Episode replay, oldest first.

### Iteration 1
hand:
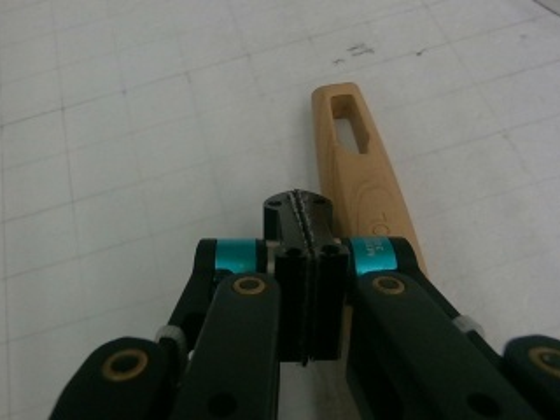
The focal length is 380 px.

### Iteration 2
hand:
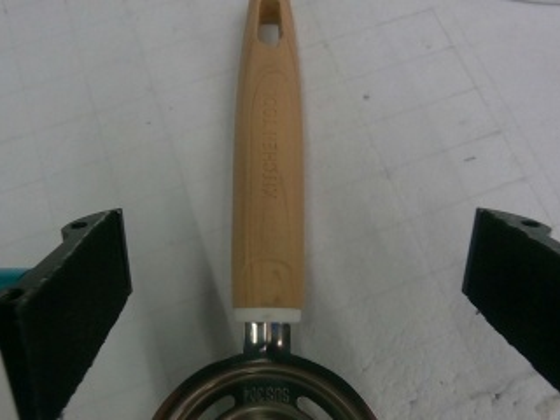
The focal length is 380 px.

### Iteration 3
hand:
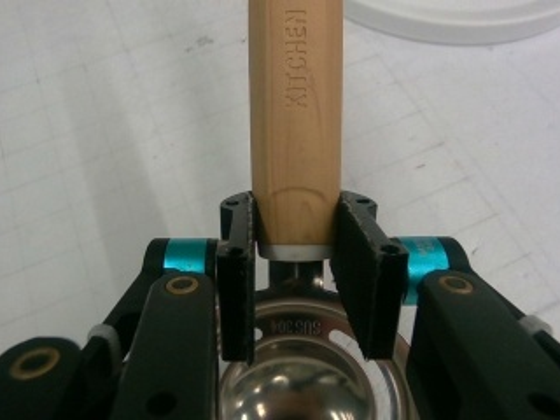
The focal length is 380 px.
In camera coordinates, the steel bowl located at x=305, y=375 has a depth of 3.3in.
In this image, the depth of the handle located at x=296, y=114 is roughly 3.2in.
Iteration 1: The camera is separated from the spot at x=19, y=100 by 5.4in.
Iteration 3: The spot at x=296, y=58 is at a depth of 3.2in.
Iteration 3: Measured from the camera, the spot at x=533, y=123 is 7.3in away.
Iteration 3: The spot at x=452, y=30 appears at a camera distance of 7.8in.
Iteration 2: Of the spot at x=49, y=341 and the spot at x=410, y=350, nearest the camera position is the spot at x=49, y=341.
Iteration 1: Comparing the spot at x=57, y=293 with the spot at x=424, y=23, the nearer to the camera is the spot at x=57, y=293.
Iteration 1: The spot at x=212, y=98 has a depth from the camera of 5.3in.
